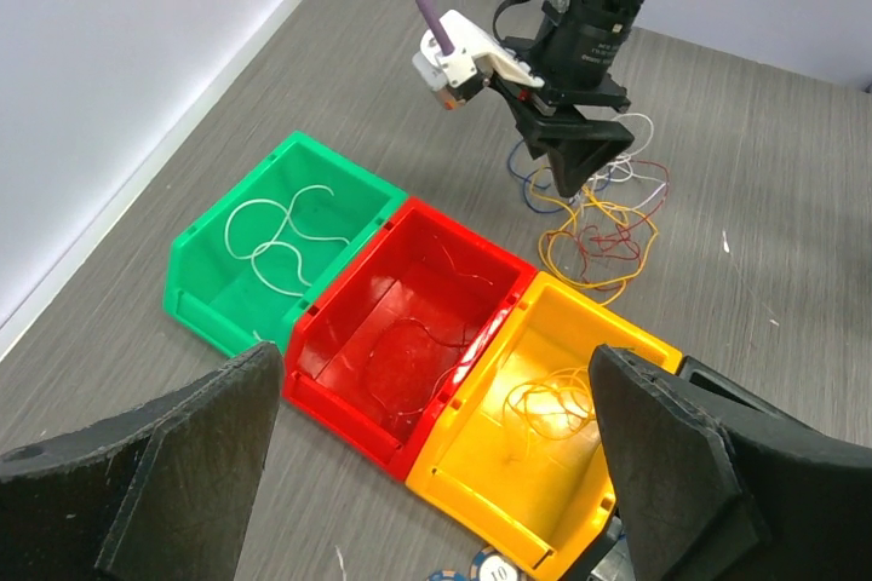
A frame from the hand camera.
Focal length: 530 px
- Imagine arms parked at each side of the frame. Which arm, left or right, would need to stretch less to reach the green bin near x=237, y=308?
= left
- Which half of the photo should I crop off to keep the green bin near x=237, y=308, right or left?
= right
